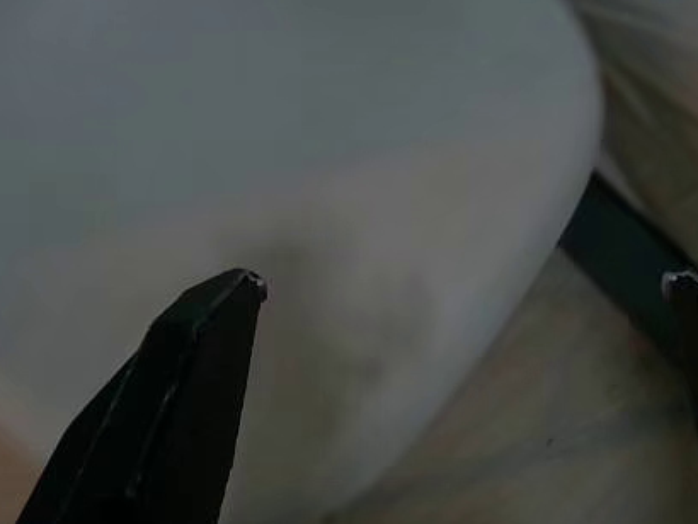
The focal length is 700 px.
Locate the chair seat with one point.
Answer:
[208,119]

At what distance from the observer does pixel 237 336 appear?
0.342 feet

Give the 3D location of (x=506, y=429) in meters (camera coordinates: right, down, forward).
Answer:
(0.177, 0.187, 0.779)

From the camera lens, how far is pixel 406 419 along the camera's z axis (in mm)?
373

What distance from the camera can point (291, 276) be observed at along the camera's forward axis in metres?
0.395

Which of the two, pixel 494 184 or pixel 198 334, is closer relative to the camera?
pixel 198 334

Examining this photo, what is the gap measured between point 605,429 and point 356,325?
0.499 m

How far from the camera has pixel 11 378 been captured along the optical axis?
371 millimetres

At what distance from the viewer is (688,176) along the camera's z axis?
1.617 feet

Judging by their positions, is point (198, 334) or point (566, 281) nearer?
point (198, 334)

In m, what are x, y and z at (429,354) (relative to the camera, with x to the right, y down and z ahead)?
(0.044, 0.050, 0.380)

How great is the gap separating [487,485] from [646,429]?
189 millimetres

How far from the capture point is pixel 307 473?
36.2cm

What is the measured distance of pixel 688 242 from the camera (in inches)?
21.37

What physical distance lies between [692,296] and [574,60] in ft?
1.232

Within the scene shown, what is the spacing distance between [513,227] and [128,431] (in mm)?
351

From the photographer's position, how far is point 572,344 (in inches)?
31.28

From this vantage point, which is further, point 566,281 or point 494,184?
point 566,281
